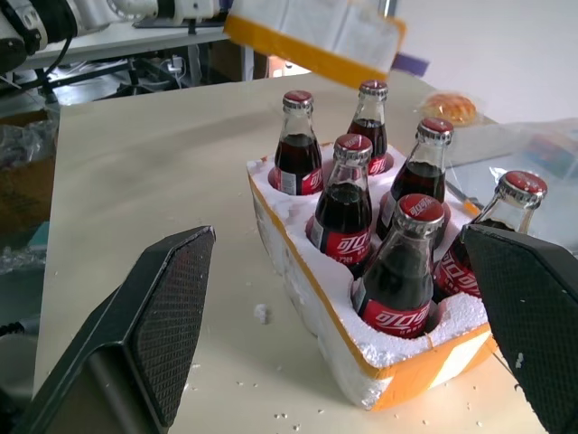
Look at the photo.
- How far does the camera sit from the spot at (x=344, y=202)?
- Depth: 27.0 cm.
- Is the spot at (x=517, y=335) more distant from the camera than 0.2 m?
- Nope
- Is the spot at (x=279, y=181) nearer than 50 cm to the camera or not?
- Yep
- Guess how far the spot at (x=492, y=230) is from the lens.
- About 9.4 cm from the camera.
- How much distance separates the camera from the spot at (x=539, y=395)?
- 7.0 cm or so.
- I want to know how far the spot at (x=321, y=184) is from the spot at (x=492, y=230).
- Somewhere around 26.8 cm.
